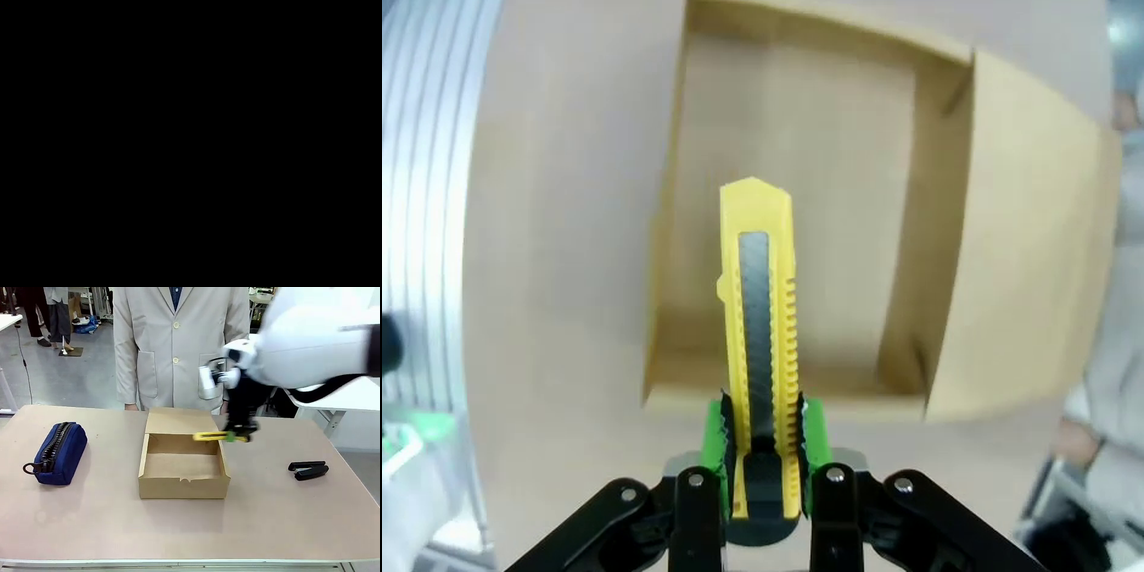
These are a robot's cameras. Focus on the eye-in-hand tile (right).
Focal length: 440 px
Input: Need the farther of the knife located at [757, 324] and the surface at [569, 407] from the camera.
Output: the surface at [569, 407]
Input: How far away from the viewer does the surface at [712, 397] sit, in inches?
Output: 10.0 in
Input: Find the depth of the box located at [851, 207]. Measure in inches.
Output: 13.2 in
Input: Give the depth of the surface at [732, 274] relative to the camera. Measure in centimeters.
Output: 13.6 cm
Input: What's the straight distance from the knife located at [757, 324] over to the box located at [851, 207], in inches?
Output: 8.7 in
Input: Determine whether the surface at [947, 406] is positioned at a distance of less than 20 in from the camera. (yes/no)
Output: yes
